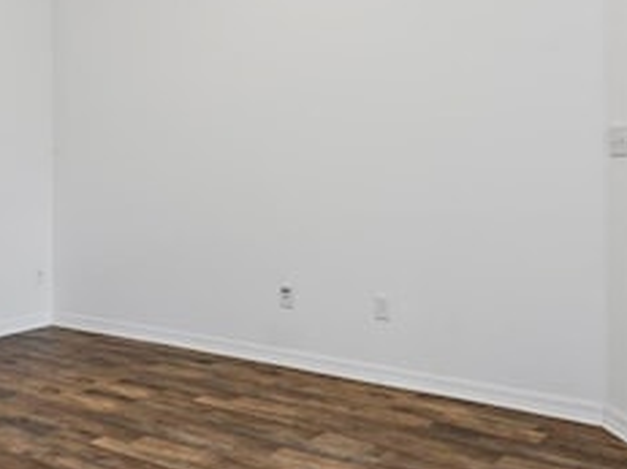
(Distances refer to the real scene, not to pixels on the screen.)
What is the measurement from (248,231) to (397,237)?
938mm

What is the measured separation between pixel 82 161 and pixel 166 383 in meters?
1.84

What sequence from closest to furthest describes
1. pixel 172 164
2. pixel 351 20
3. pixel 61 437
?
pixel 61 437 → pixel 351 20 → pixel 172 164

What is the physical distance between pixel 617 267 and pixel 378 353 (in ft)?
4.12

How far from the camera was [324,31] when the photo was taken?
429cm

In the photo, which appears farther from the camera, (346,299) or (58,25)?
(58,25)

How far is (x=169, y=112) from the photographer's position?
4.95 meters

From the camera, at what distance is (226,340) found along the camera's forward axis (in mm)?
4832

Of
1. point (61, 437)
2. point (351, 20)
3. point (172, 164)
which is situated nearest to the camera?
point (61, 437)

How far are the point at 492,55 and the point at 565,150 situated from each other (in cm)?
54

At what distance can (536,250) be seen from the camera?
12.3 feet

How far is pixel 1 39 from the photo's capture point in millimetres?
5195

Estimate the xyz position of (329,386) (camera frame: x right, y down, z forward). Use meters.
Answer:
(0.07, 0.73, 4.22)

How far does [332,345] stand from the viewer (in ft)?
14.5

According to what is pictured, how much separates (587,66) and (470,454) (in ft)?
5.40

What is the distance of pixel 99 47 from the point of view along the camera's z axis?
207 inches

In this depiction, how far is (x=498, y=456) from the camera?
3.29 m

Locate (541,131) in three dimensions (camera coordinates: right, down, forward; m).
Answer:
(0.98, -0.46, 3.69)

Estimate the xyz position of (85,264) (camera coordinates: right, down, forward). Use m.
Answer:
(-1.48, 0.18, 5.47)

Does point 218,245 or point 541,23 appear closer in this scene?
point 541,23

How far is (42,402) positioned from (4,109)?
2.15 meters

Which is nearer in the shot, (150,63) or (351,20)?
(351,20)

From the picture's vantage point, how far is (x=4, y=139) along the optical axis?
5270 millimetres
